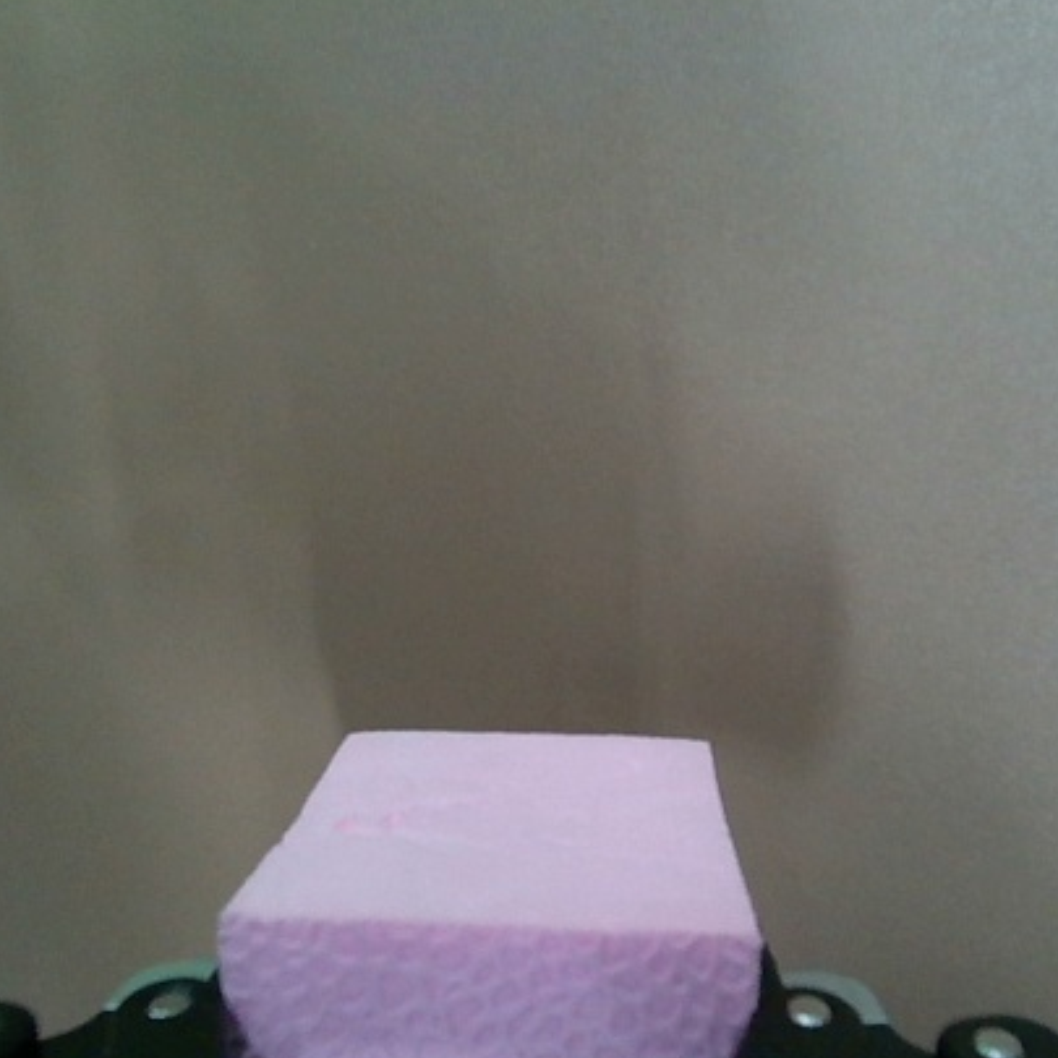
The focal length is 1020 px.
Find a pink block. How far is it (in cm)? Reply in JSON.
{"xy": [495, 946], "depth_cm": 10.9}
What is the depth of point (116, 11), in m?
0.214
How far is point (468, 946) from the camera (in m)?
0.109
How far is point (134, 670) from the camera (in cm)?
23.0
